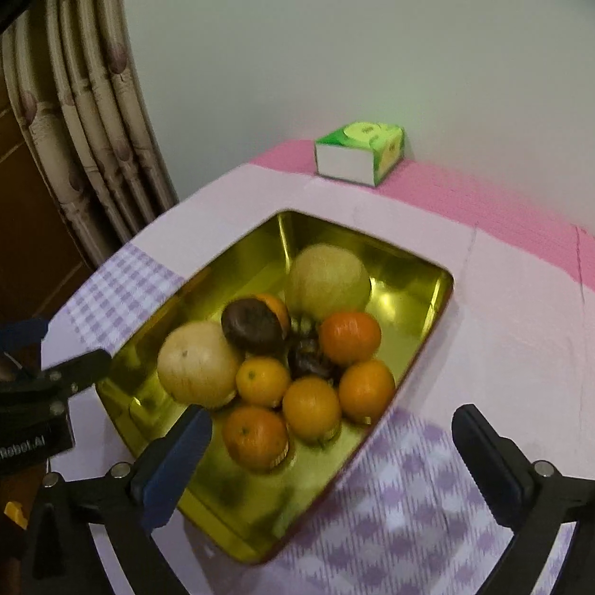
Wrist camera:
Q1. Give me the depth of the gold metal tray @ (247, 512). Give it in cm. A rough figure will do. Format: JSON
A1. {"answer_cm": 16}

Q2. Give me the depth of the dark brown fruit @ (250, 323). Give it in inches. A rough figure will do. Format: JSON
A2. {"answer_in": 7}

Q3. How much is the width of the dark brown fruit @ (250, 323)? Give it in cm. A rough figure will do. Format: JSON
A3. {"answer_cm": 4}

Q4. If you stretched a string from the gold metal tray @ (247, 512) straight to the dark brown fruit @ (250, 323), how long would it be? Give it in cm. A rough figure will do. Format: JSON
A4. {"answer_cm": 12}

